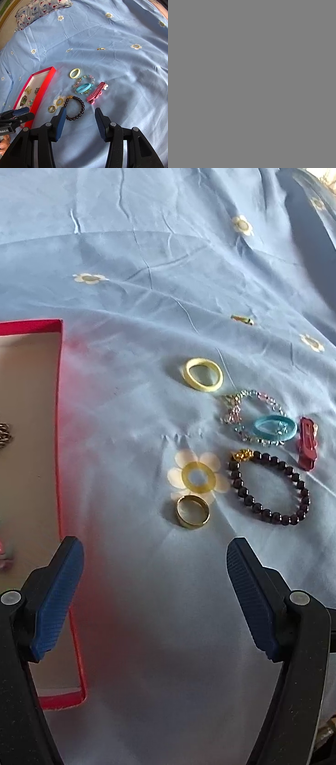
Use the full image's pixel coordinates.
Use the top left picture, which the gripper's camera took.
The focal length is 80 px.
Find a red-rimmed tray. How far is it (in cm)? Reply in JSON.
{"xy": [44, 85], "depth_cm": 28.7}
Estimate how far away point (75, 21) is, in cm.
37.4
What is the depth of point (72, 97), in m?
0.205
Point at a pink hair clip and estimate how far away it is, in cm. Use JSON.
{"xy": [96, 95], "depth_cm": 16.9}
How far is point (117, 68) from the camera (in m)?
0.188
